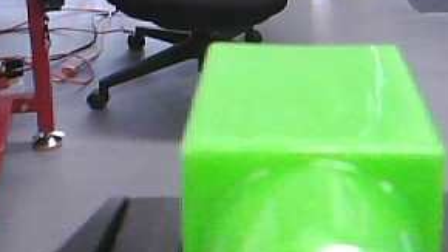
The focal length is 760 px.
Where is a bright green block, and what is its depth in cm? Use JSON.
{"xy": [312, 139], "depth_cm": 9.1}
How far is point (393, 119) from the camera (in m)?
0.096
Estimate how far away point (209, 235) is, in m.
0.088
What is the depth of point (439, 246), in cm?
9.2
